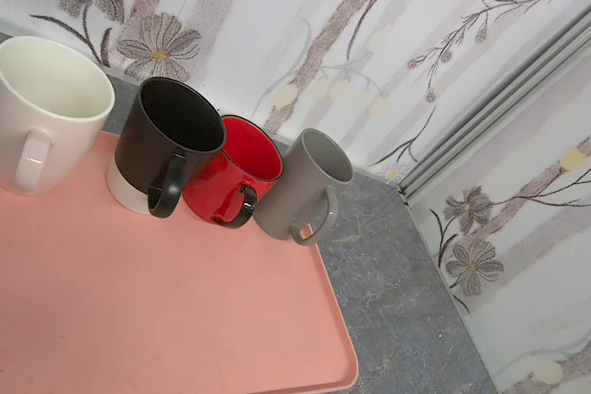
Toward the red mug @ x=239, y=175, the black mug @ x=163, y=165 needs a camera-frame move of 5.9 cm right, 0.6 cm down and 5.4 cm forward.
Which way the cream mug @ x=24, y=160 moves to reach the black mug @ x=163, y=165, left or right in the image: right.
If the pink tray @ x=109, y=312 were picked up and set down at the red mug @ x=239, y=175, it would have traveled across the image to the right.
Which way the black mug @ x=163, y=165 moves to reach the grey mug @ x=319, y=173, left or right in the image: right.
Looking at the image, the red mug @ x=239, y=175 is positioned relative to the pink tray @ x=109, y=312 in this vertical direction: up.
